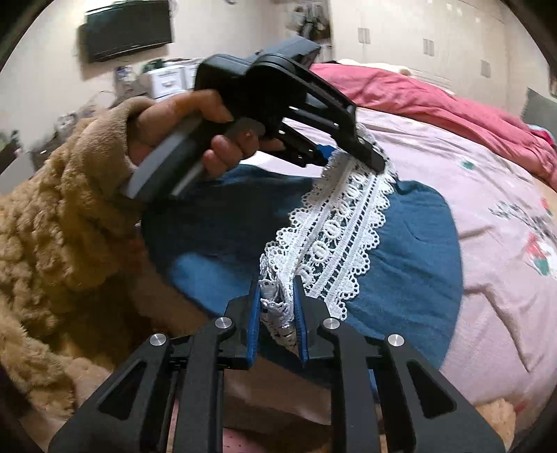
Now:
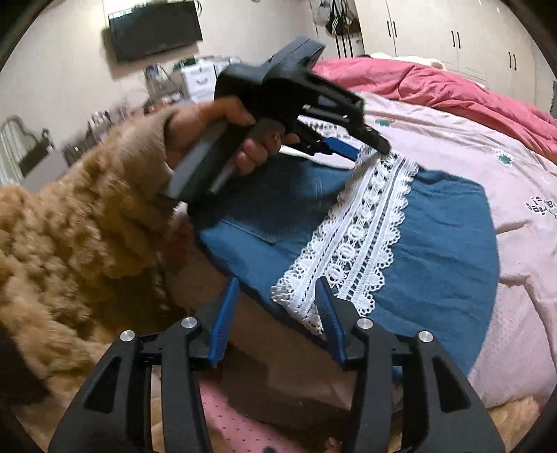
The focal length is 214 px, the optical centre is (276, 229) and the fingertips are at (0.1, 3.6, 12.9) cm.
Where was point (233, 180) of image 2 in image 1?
[199, 184]
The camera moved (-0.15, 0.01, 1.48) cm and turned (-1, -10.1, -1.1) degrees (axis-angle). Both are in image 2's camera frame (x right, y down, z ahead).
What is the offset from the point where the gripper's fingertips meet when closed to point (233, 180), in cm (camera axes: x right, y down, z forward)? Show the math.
Match in image 1: (199, 184)
Lens distortion: small
With the camera's turn undone = (199, 184) rotated by (1, 10.1, 1.1) degrees = (240, 181)
Parallax in x = 240 - 233 = 7 px, too small to triangulate
Depth: about 24.2 cm
Right of the camera: about -5.1 cm
Down from the camera: about -5.7 cm
Offset = (right, down, depth) - fingertips = (-5.1, -5.7, 24.2) - (0.1, 3.6, 12.9) = (-5.2, -9.3, 11.3) cm
Between the fingers? no
